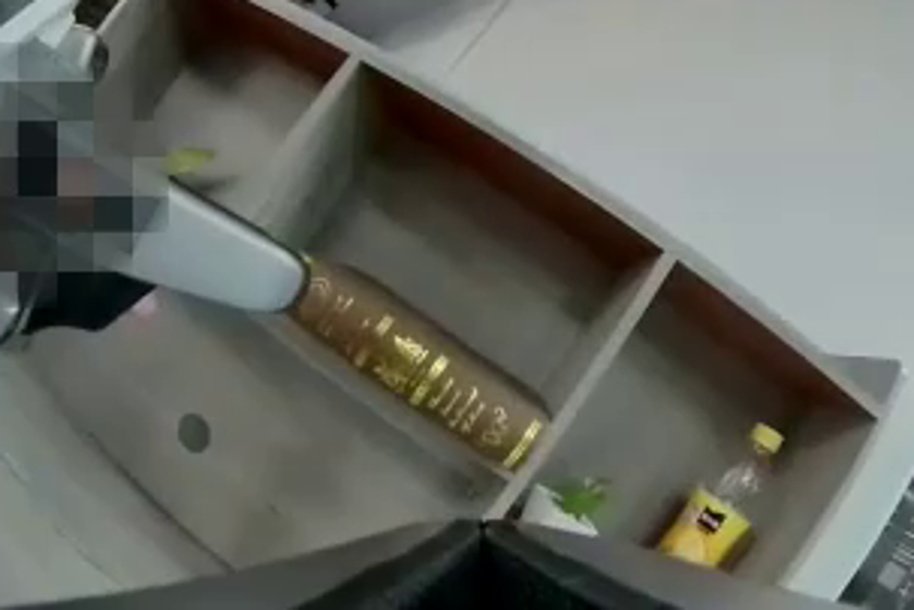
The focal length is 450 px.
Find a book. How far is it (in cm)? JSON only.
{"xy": [417, 360], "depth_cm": 30.9}
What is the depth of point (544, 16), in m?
1.572
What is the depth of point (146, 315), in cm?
47.6
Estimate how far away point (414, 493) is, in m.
0.461
